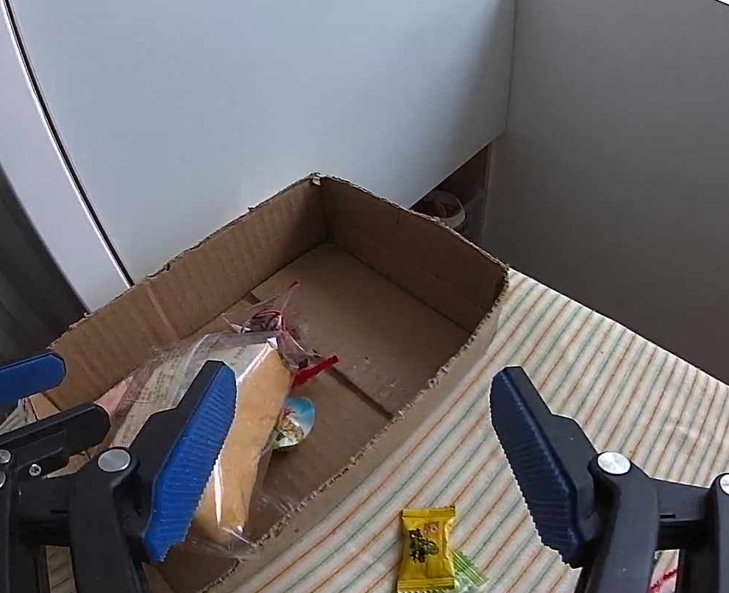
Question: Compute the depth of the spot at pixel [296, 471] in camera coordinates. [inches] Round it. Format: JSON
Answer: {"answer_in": 9}

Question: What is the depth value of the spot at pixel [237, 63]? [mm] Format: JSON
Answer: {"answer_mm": 294}

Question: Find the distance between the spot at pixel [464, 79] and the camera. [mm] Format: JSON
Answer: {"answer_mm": 537}

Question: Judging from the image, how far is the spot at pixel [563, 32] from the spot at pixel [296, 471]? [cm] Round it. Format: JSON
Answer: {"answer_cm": 63}

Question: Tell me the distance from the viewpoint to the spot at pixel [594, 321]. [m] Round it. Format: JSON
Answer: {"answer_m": 0.29}

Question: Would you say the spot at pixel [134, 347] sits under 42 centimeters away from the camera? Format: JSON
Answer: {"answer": true}

